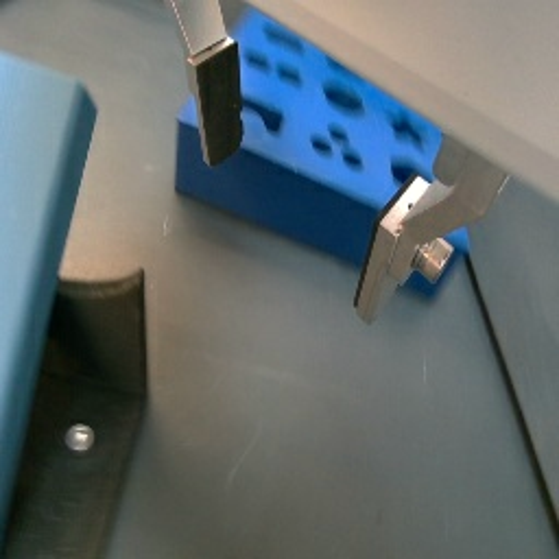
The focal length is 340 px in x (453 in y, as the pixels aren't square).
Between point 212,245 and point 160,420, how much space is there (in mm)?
109

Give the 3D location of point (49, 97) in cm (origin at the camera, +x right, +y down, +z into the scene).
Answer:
(-8.6, -5.3, 13.0)

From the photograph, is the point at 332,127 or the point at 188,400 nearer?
the point at 188,400

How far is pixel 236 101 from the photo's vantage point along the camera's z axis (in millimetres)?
148

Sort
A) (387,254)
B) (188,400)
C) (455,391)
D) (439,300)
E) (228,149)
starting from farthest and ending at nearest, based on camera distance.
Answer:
(439,300) > (455,391) > (188,400) > (228,149) > (387,254)

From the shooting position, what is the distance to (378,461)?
0.665ft

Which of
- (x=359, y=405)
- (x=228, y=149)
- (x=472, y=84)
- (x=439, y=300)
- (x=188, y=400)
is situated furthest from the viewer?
(x=439, y=300)

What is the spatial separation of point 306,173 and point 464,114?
0.185 metres

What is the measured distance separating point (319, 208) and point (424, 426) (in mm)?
136

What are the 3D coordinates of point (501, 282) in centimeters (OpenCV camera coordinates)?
(19.7, 0.2, 29.2)

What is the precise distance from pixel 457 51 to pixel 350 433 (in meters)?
0.177

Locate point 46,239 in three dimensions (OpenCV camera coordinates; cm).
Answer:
(-8.5, -1.1, 12.7)

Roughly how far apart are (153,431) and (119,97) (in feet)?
0.851

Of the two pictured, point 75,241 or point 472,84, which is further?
point 75,241

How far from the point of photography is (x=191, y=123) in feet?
0.807

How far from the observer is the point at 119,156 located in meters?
0.286

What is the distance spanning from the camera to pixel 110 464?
6.36 inches

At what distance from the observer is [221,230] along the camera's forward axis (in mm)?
270

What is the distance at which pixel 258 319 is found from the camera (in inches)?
9.24

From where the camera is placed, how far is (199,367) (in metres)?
0.206

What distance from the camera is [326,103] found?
316 millimetres

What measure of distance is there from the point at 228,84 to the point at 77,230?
0.507 ft

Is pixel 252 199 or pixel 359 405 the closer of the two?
pixel 359 405
